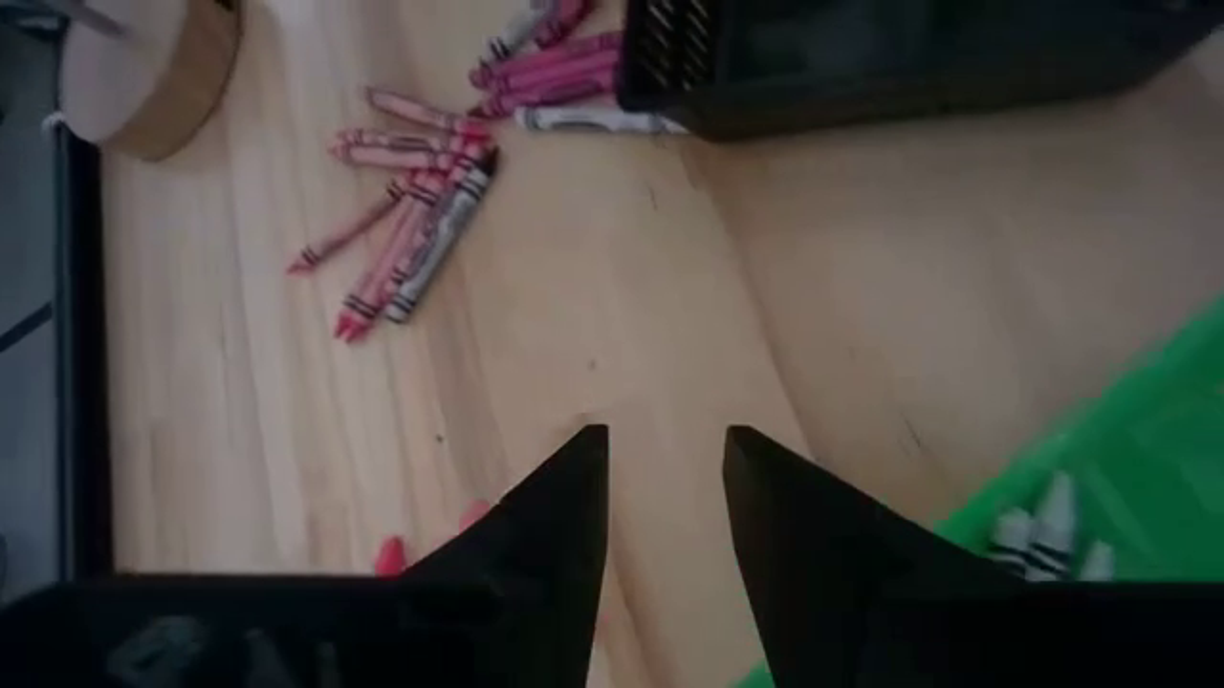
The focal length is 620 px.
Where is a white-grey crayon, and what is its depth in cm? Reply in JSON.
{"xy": [1047, 557], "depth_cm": 16.2}
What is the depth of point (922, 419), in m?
0.19
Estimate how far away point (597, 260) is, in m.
0.25
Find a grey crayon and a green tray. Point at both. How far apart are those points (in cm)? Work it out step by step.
Grey crayon: at (469, 193), depth ≈ 27.8 cm
Green tray: at (1136, 446), depth ≈ 16.3 cm
Difference in the image plane ≈ 22.6 cm
Depth difference = 27.8 - 16.3 = 11.5 cm
Total distance = √(difference in the image plane² + depth difference²) = √(22.6² + 11.5²) = 25.4 cm
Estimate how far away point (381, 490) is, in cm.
27.5
